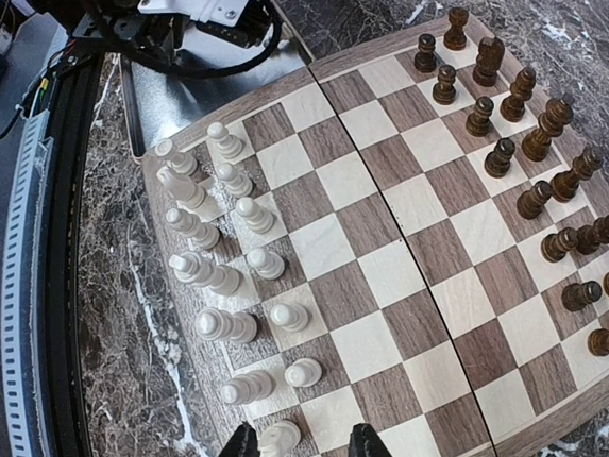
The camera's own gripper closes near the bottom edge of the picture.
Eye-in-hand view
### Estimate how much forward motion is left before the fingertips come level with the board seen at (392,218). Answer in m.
0.13 meters

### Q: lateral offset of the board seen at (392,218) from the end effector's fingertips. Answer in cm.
5 centimeters to the right

